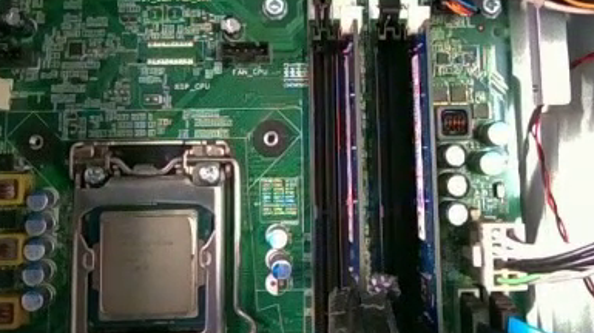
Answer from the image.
Question: narrower than 1 centimeter, the square silver processor socket at <148, 247>? (yes/no)
Answer: No

